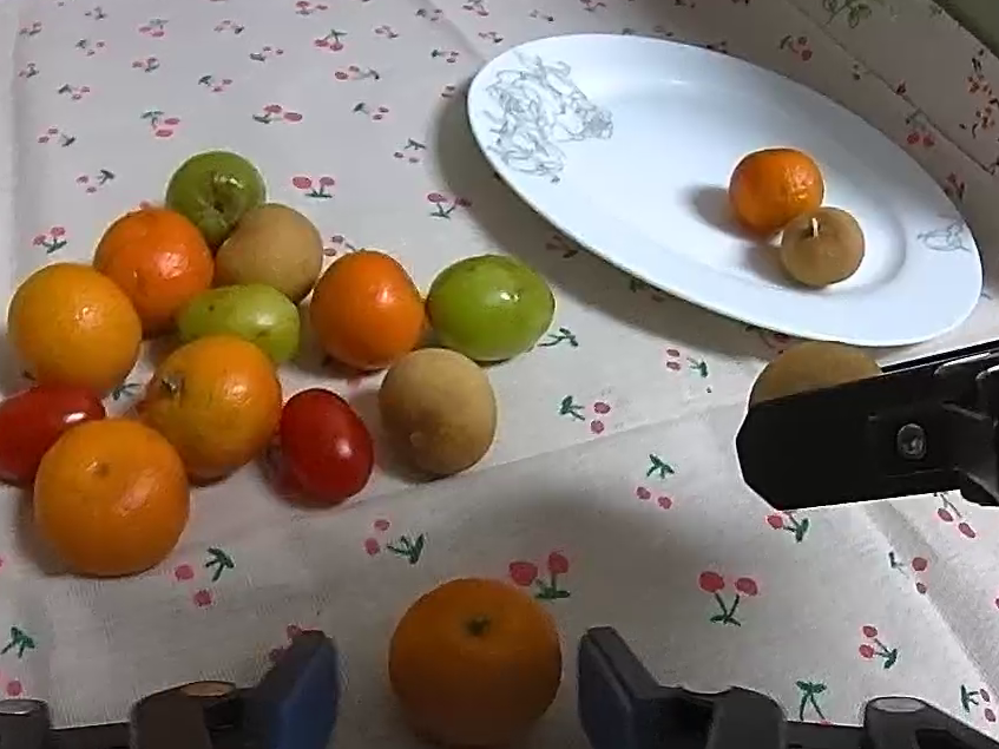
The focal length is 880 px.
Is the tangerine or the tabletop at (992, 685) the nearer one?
tangerine
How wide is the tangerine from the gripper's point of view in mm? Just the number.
32
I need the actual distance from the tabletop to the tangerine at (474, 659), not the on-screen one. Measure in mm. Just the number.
138
